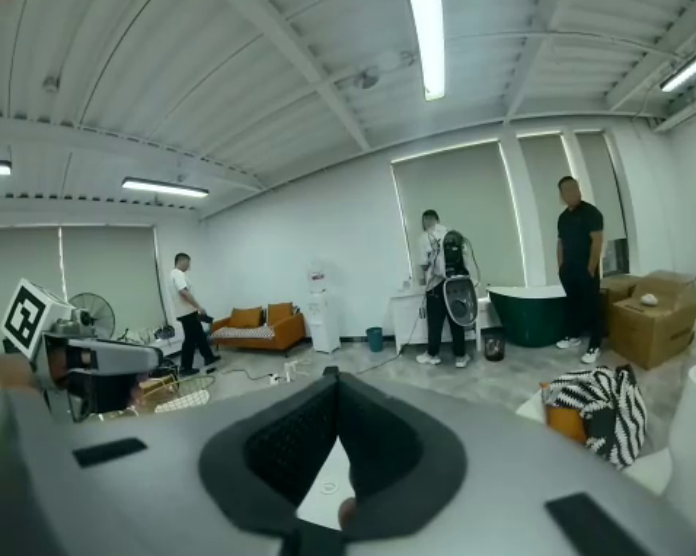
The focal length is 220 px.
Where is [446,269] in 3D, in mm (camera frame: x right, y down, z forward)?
(939, -72, 2007)

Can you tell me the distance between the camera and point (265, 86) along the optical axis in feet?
4.554

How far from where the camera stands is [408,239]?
289.5 cm

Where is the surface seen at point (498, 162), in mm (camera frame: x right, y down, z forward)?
(2009, -1507, 2382)

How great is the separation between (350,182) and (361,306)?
1.793m

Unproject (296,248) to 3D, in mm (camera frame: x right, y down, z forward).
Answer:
(-816, -471, 3384)

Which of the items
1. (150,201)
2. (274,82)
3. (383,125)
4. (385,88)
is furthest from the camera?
(150,201)

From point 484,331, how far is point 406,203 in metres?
1.966

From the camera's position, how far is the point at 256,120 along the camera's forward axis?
174.7 centimetres

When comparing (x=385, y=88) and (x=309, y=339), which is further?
(x=309, y=339)

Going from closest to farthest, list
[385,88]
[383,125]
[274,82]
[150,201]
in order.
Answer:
[274,82] → [385,88] → [383,125] → [150,201]

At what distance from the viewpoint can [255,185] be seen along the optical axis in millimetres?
3115

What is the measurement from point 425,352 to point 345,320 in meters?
1.288

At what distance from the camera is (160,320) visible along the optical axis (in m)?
3.315

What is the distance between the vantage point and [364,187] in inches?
115.77

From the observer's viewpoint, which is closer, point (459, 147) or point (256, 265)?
point (459, 147)

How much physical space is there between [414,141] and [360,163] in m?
0.810

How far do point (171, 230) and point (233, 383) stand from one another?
3199 millimetres

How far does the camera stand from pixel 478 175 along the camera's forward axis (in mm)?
2501

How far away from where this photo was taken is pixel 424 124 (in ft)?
7.614

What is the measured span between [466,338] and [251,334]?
301.6cm

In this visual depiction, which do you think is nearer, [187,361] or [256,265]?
[187,361]

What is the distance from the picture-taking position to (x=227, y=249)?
389.2cm
